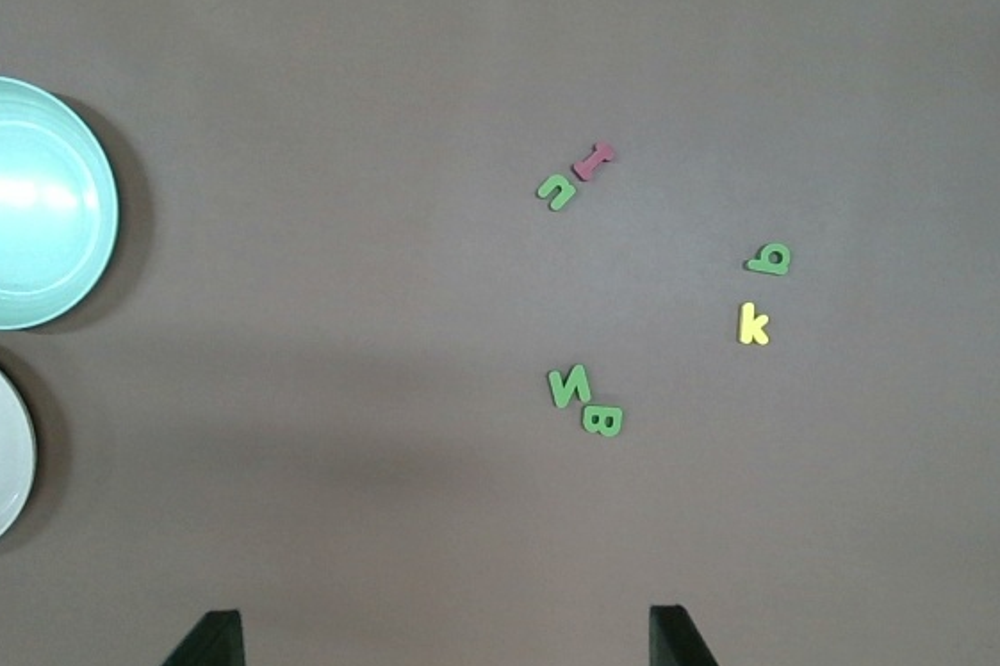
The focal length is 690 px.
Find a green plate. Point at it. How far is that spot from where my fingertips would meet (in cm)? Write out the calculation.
Where the fingertips would meet: at (448, 617), depth ≈ 16.4 cm
Green plate: at (16, 180), depth ≈ 56.1 cm
Forward = object depth - fingertip depth = 56.1 - 16.4 = 39.7 cm
Right of the fingertips ≈ -38.1 cm
Down from the fingertips ≈ -21.2 cm
Distance = sqrt(forward^2 + right^2 + down^2) = sqrt(39.7^2 + (-38.1)^2 + (-21.2)^2) = 59.0 cm
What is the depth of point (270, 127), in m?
0.56
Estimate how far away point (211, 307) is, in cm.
57.3
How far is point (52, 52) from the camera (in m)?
0.55
